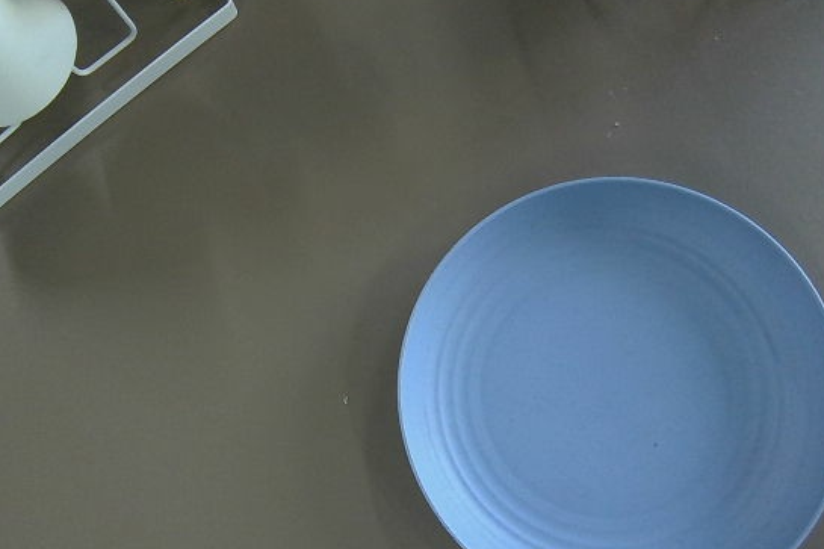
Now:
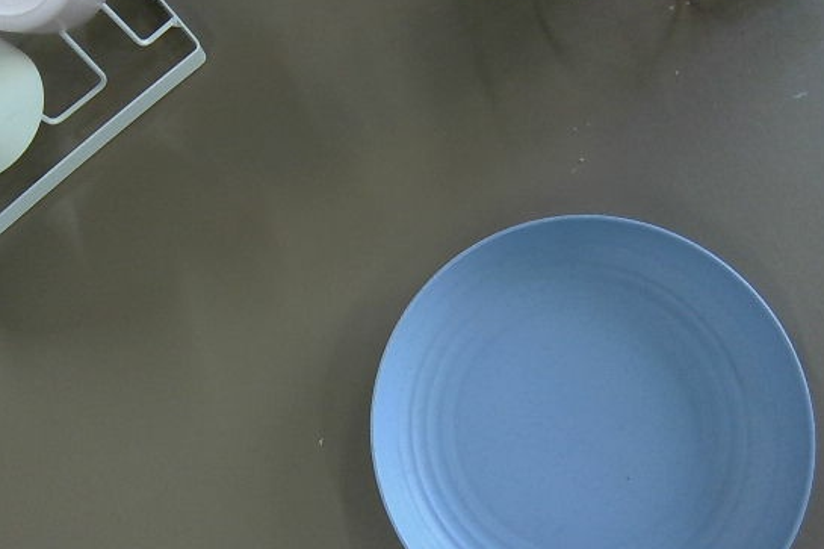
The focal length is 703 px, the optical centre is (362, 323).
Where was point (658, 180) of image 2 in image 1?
[694, 146]
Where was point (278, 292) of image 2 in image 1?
[306, 250]
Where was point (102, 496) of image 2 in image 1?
[124, 450]
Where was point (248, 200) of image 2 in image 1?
[277, 157]
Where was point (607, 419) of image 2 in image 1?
[635, 385]
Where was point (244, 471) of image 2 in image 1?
[268, 428]
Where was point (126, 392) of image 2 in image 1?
[150, 347]
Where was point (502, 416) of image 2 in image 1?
[530, 379]
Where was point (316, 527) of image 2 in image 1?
[340, 485]
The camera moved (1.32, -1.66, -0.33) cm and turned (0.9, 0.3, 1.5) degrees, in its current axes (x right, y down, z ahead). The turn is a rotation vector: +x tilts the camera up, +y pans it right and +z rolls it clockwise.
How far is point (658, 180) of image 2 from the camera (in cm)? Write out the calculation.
In image 1: (694, 146)
Lens distortion: small
With the camera's turn undone = (694, 146) rotated by (-0.9, -0.3, -1.5) degrees = (684, 150)
Parallax in y = 150 − 180 = -30 px
Pixels from centre = 150 − 323 = -173 px
Depth = (focal length × move down − pixels from centre × move ahead) / parallax = (703 × (-1.66) − (-173) × (-0.33)) / (-30) = (-1166.98 − 57.09) / (-30) = -1224.07 / (-30) = 40.8 cm
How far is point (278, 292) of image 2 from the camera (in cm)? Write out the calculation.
In image 1: (306, 250)
Lens distortion: small
With the camera's turn undone = (306, 250) rotated by (-0.9, -0.3, -1.5) degrees = (301, 263)
Parallax in y = 263 − 292 = -29 px
Pixels from centre = 263 − 323 = -60 px
Depth = (focal length × move down − pixels from centre × move ahead) / parallax = (703 × (-1.66) − (-60) × (-0.33)) / (-29) = (-1166.98 − 19.8) / (-29) = -1186.78 / (-29) = 40.9 cm
